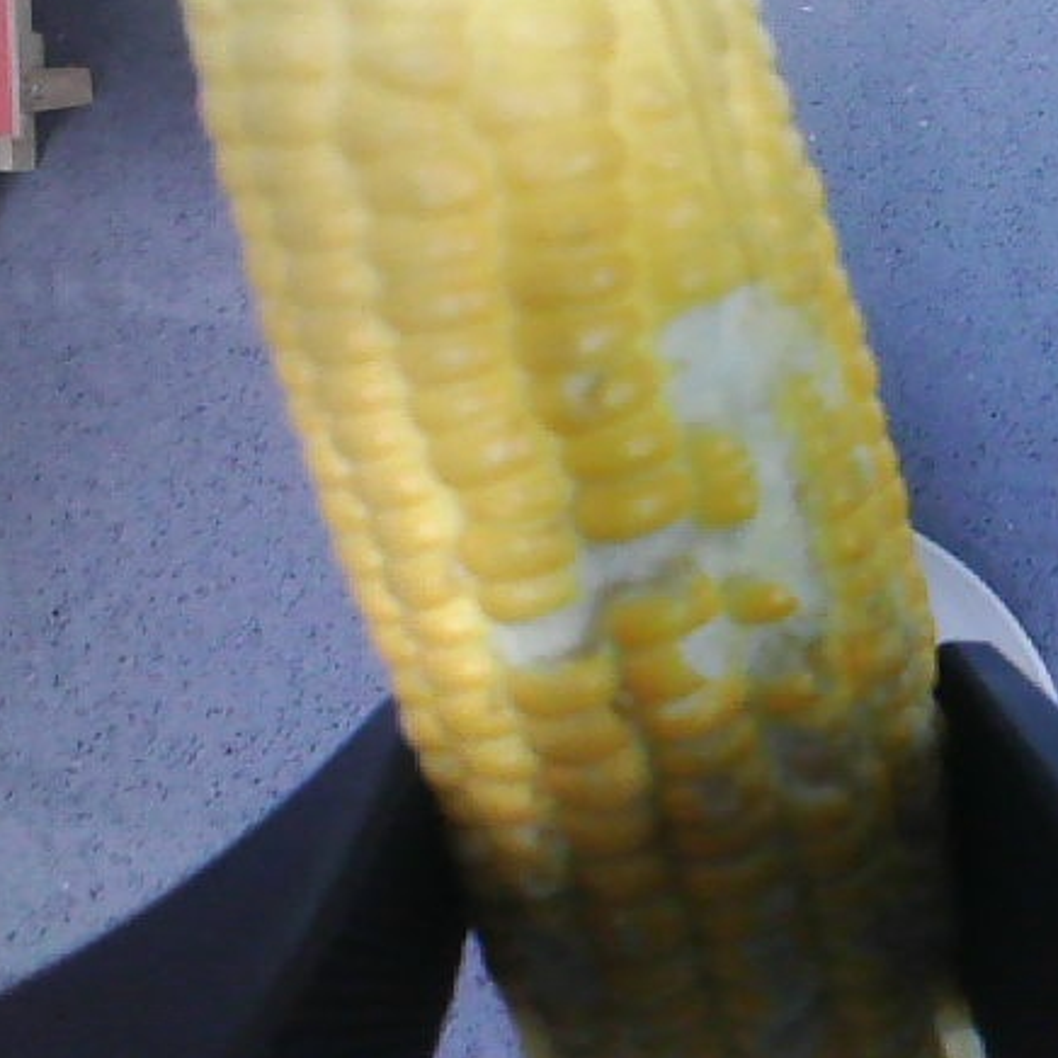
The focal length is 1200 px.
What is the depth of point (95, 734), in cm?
45.2
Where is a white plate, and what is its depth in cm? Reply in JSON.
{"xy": [969, 615], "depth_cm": 42.1}
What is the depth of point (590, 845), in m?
0.095
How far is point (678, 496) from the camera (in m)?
0.088
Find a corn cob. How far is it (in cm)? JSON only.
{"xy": [566, 336], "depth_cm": 8.3}
